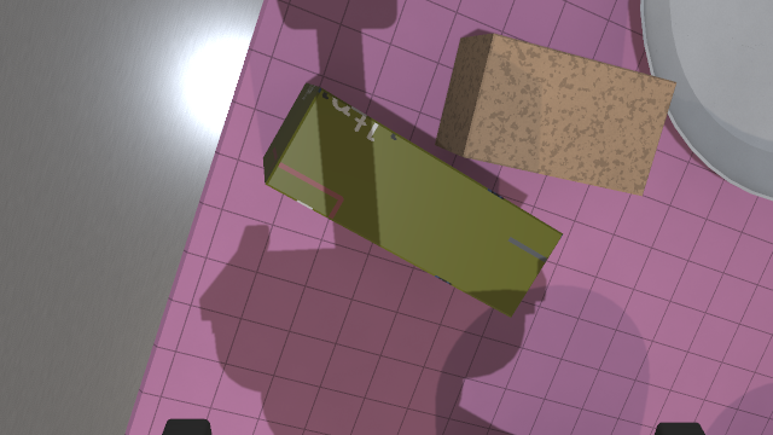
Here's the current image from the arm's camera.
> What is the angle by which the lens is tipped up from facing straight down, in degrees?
17
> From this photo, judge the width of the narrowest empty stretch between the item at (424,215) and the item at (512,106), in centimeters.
0.6
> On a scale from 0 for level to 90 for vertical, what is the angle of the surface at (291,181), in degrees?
0
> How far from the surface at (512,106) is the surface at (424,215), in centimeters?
6.4
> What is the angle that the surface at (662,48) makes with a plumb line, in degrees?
61
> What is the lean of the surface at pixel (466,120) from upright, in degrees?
1
